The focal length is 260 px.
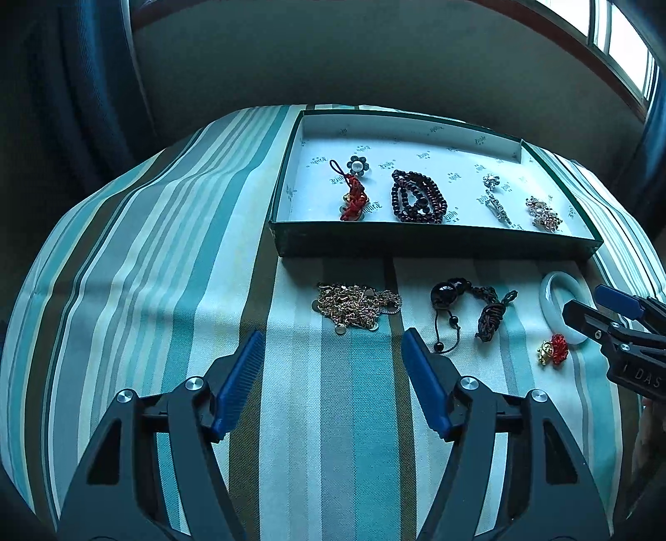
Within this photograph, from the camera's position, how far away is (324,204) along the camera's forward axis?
8.35 inches

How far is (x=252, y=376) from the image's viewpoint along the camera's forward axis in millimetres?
101

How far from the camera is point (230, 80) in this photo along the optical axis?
52.5cm

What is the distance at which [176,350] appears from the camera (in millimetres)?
137

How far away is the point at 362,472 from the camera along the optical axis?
0.100 metres

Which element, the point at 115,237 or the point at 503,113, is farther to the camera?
the point at 503,113

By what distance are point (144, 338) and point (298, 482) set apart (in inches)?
5.36

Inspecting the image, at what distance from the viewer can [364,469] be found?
10.1cm

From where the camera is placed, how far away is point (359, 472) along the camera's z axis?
0.328 feet

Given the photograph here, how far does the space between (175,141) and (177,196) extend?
664mm

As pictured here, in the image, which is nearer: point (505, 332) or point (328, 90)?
point (505, 332)

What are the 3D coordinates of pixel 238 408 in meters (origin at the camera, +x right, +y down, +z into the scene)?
(-0.034, 0.051, 0.079)

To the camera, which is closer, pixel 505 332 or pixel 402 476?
pixel 402 476

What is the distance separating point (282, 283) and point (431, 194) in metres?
0.152

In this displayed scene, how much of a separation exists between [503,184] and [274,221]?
26.9 cm

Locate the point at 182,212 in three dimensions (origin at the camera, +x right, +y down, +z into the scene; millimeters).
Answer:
(-146, -55, 213)

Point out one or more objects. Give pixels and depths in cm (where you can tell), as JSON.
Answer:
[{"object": "dark red bead bracelet", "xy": [417, 197]}, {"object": "red knotted charm", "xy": [353, 199], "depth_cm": 19.8}, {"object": "green box", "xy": [416, 246], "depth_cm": 16.8}, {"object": "pearl flower ring", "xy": [357, 166]}, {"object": "pearl cluster brooch", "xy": [543, 213], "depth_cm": 19.8}, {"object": "slim rhinestone brooch", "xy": [499, 207], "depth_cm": 20.4}]

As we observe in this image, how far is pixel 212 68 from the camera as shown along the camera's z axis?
485 millimetres
